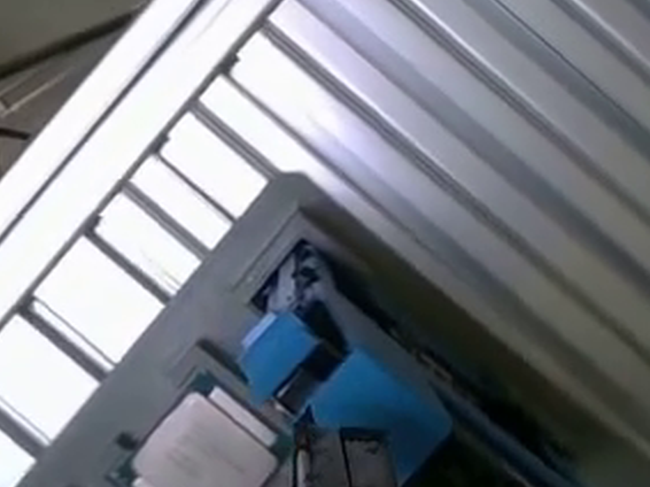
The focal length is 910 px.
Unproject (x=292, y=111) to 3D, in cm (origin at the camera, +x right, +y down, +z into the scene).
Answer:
(-1.2, -4.9, 33.9)

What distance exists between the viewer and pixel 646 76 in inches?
13.55

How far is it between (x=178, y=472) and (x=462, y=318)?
118 mm

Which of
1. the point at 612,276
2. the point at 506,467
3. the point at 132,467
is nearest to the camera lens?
the point at 506,467

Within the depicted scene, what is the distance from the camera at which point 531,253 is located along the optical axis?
0.347m

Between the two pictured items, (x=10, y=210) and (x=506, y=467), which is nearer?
(x=506, y=467)

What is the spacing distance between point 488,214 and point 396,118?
0.163ft

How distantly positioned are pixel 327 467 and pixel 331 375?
0.112ft

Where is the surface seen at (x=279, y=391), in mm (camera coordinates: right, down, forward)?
(-10, 32, 199)

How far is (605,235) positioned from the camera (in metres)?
0.348

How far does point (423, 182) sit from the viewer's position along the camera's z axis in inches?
13.50

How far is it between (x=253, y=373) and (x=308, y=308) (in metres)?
0.020

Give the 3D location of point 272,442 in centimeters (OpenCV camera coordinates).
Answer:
(-1.9, 7.0, 32.6)

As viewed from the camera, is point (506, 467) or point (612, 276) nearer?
point (506, 467)

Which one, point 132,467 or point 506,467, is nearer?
point 506,467

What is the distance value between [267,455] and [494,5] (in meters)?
0.185

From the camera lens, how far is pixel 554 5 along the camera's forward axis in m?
0.341

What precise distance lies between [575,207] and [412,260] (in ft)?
0.211

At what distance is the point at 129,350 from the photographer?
0.332 meters

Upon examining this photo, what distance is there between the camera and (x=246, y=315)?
33.5 cm

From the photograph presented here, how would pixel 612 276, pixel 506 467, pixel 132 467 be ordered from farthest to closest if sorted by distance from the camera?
pixel 612 276 > pixel 132 467 > pixel 506 467

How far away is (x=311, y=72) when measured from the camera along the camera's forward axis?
13.31 inches

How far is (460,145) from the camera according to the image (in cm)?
34.3
